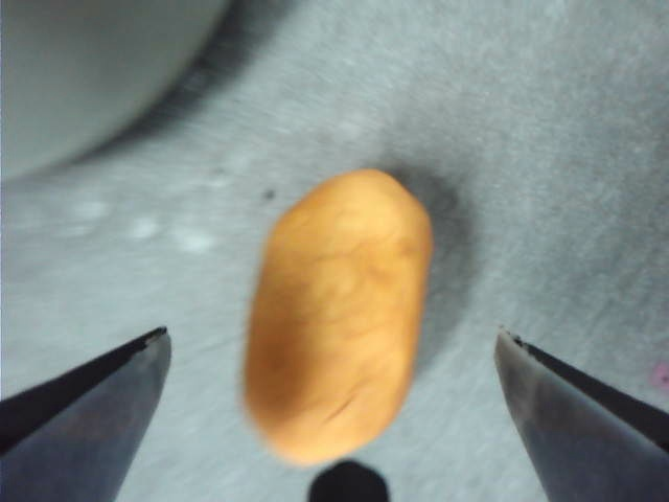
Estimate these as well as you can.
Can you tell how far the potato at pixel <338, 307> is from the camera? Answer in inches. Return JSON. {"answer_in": 5.2}
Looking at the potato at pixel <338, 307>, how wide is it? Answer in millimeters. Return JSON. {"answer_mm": 51}
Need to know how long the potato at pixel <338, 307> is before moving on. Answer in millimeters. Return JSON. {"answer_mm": 88}
